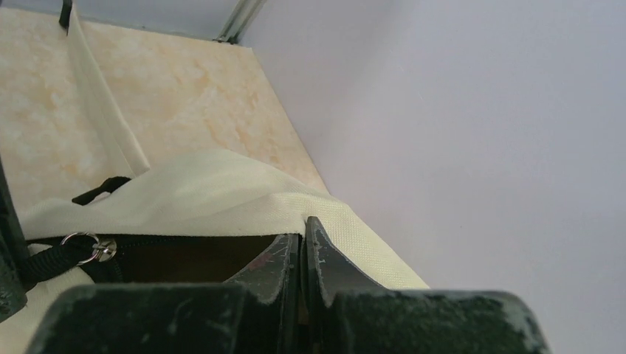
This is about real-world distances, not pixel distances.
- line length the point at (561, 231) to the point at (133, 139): 545 mm
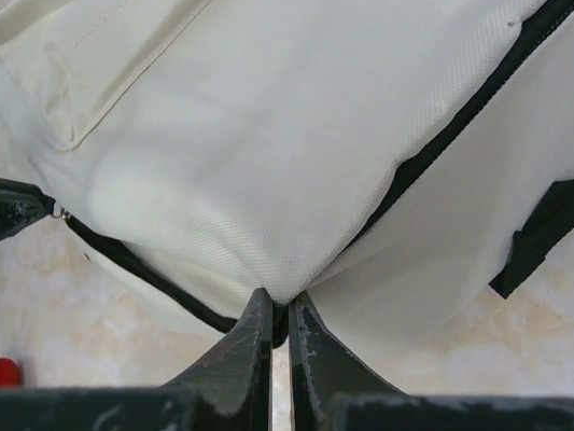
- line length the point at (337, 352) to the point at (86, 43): 222 mm
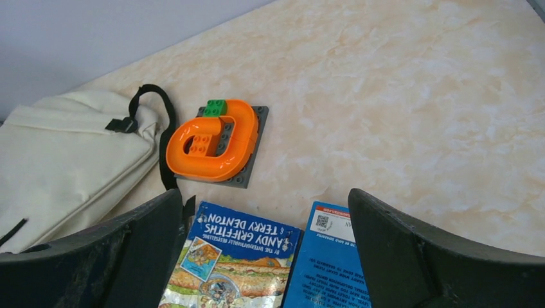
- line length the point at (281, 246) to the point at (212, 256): 82 mm
